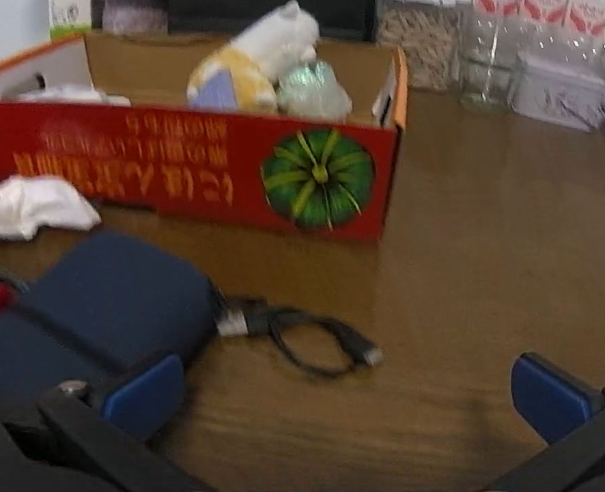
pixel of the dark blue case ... (102, 310)
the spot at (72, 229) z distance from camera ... 10.8 in
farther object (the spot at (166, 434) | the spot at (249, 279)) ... The spot at (249, 279)
